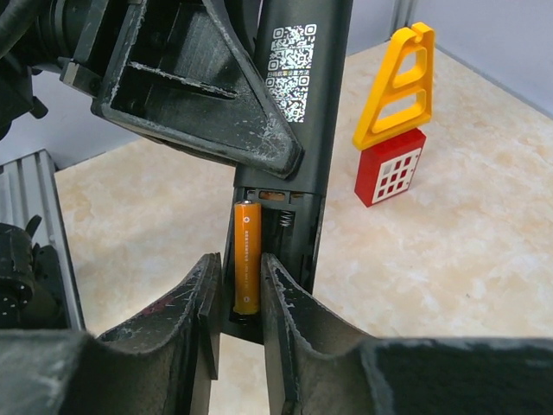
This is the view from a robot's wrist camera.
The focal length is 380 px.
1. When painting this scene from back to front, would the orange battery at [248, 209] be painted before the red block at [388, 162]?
no
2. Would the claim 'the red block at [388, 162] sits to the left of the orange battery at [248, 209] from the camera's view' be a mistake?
yes
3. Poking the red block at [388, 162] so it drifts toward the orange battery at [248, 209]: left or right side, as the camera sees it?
right
